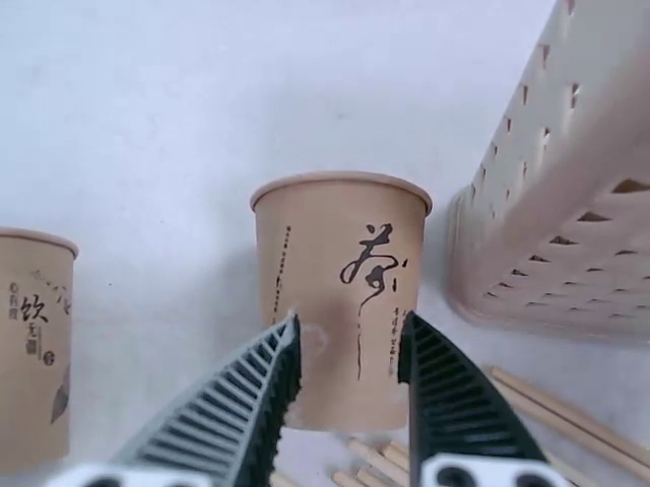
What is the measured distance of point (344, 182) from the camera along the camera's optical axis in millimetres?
146

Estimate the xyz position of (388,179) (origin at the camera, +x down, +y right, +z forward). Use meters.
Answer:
(-0.021, 0.021, 0.147)

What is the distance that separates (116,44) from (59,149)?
76 mm

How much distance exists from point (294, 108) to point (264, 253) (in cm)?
12.6

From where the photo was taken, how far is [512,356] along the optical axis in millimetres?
204

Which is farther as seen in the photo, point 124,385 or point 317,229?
point 124,385

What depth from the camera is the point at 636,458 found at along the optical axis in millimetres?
187

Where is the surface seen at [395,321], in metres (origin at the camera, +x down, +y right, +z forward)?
(0.024, 0.023, 0.143)

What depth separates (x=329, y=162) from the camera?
0.796ft

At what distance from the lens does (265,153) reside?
9.72 inches

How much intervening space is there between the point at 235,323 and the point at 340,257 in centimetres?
9.5

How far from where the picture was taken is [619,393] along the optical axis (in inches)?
7.74

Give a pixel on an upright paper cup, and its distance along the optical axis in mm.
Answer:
(340,254), 142 mm

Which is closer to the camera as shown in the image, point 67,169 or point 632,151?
point 632,151

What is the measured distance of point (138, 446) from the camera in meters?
0.084

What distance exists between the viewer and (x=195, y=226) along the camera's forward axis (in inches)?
9.25

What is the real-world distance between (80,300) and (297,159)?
0.423ft

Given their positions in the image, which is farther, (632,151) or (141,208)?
(141,208)
